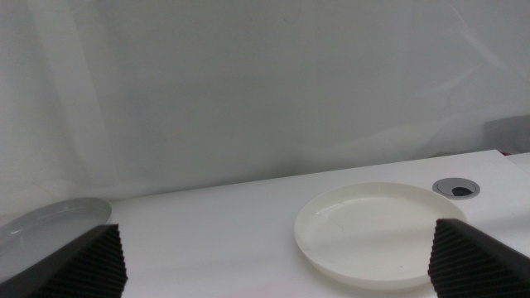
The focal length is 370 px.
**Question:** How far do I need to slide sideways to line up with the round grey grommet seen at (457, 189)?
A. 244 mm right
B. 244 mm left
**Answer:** A

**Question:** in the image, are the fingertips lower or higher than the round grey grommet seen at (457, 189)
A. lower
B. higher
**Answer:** A

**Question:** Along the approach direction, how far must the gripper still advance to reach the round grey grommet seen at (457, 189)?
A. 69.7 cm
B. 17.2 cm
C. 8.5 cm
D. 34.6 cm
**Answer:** D

